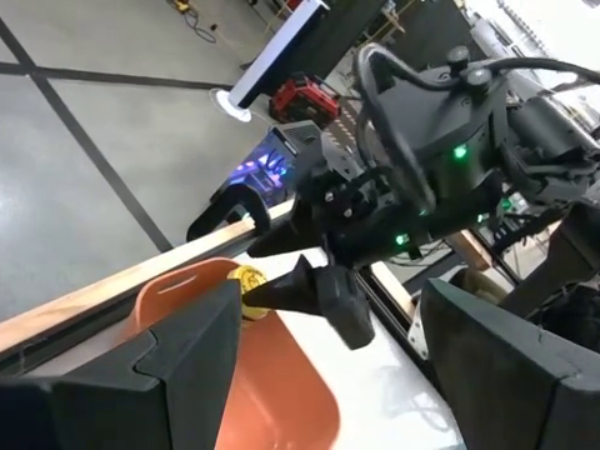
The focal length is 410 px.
**Question:** Quick one: pixel (493, 185) or pixel (133, 273), which is farther out from the camera?
**Answer:** Pixel (133, 273), I'd say.

**Question:** How far does the camera sit from pixel (180, 74)?
**Answer:** It's 263.6 centimeters away.

**Question:** Depth estimate for pixel (208, 344), please.
**Answer:** I'd estimate 7.5 centimeters.

**Question:** What's the camera's distance to pixel (231, 304)?
**Answer:** The depth is 9.0 centimeters.

**Question:** Find the distance between pixel (300, 408) and the camera.
**Answer:** It's roughly 40.4 centimeters from the lens.

**Question:** Say the depth of pixel (234, 160).
**Answer:** Close to 243.0 centimeters.

